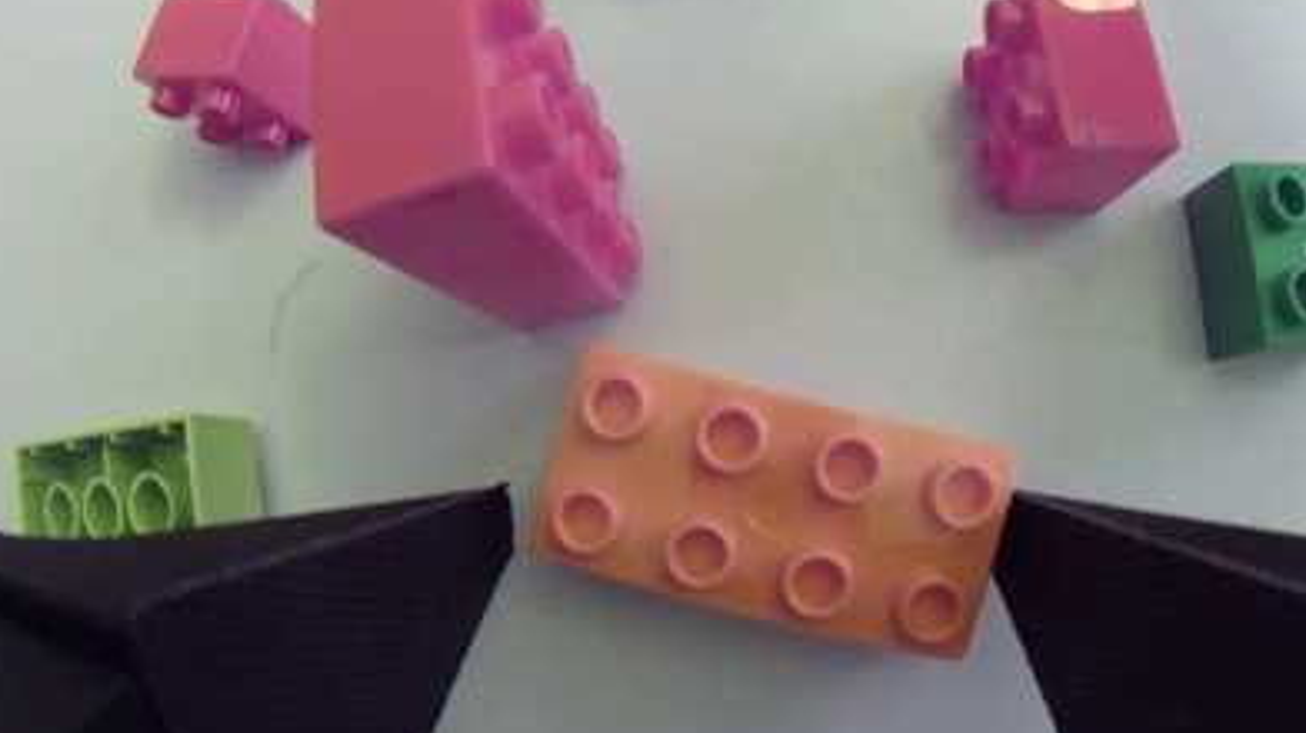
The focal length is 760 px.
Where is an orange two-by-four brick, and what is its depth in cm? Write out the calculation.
Position in the image: (787, 511)
Edge pixels: (745, 614), (799, 400)
Size in pixels = √((799 - 745)² + (614 - 400)²) = 221 px
True size ≈ 2.9 cm
Depth = focal length · true size / size in pixels = 760 · 2.9 / 221 = 10.0 cm
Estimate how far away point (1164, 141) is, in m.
0.093
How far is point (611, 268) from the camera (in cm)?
11.0
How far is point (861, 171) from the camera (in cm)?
12.6
